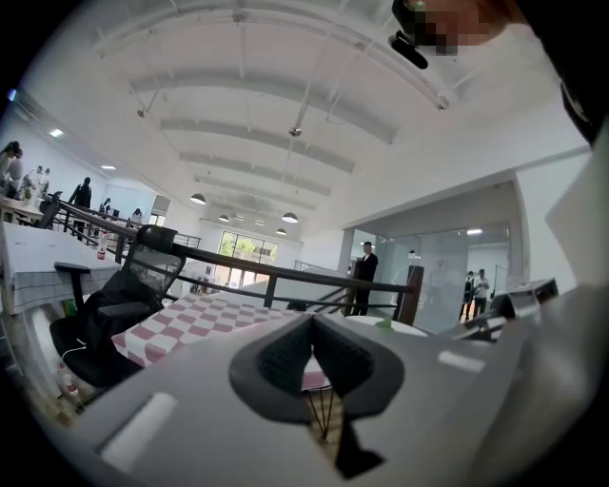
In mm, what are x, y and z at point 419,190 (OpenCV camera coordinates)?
(1479, -706, 1568)

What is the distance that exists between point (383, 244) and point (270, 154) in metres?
4.580

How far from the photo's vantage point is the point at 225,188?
16.881ft

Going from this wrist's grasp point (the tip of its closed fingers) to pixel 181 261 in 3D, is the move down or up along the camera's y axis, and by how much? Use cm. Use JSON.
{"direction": "down", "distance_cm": 5.8}

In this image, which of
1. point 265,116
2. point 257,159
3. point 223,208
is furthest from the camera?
point 223,208

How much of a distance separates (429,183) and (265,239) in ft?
18.227

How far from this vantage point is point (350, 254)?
408.3 cm

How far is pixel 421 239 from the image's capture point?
3480mm

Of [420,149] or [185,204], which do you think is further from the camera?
[185,204]

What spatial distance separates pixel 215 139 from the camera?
9.726 ft

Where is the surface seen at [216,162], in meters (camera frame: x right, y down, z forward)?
(-2.943, -2.634, 3.812)

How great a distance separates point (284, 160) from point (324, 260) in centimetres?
334.7

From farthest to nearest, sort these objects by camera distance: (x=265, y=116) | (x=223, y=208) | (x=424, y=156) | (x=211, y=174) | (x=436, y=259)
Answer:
1. (x=223, y=208)
2. (x=211, y=174)
3. (x=436, y=259)
4. (x=265, y=116)
5. (x=424, y=156)

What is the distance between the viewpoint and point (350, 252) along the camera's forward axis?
408.6 centimetres

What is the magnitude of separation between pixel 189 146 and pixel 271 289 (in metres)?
5.192

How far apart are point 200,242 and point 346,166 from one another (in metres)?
6.143

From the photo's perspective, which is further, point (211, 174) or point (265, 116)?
point (211, 174)

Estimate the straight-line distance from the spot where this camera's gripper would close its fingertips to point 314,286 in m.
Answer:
2.702

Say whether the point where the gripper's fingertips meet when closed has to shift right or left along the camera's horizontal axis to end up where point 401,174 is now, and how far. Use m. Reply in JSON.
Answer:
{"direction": "right", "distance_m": 1.463}

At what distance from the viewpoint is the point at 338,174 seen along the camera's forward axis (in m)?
3.839

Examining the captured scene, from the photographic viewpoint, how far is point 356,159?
315.7 centimetres

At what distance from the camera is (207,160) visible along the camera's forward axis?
3.727 meters

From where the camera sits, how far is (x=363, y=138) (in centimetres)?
244.4

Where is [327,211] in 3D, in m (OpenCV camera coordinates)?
(0.689, -1.109, 4.862)

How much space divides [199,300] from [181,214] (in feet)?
18.980

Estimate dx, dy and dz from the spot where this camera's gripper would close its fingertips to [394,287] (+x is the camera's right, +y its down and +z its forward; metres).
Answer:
(0.937, 0.429, 1.288)

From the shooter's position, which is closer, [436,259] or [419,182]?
[419,182]
